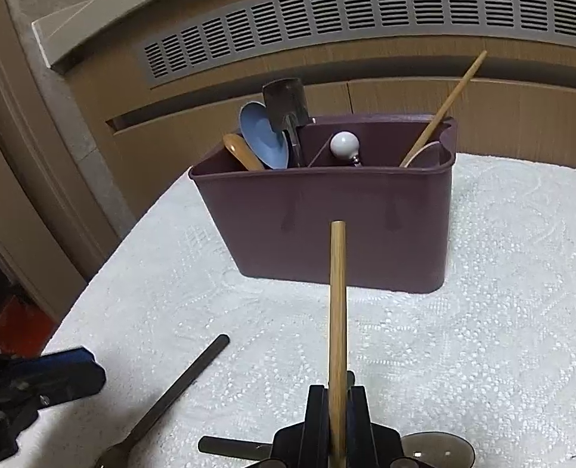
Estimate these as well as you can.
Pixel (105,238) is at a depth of 67.3 cm.
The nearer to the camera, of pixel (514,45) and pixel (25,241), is pixel (514,45).
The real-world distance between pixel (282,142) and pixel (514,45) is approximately 26.8 cm.
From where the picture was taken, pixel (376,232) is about 23.2 cm away.
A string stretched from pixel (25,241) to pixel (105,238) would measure 17.3 cm.
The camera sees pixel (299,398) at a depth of 21.4 cm.
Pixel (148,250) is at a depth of 40.9 cm.
